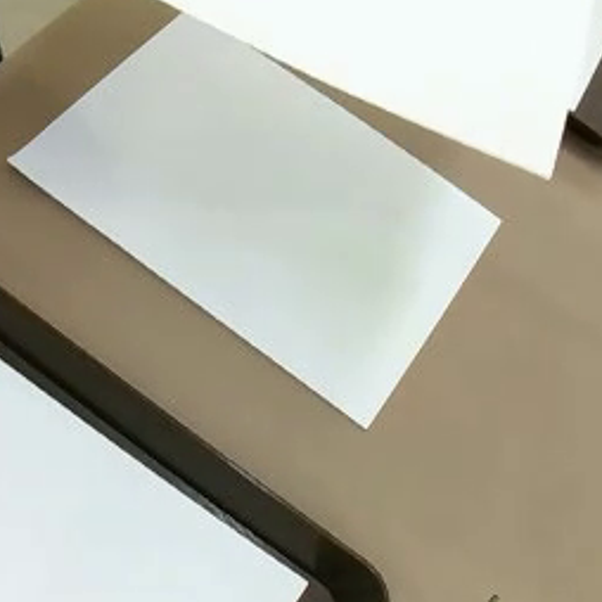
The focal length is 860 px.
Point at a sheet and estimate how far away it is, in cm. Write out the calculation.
Position in the image: (205, 157)
Edges: (105, 81), (434, 325)
Size in the image = √((434 - 105)² + (325 - 81)²) = 410 px
Real size ≈ 29.2 cm
Depth = focal length · real size / size in the image = 860 · 29.2 / 410 = 61.2 cm
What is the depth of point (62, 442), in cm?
49.1
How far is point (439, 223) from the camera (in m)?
0.600
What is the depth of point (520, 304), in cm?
58.7
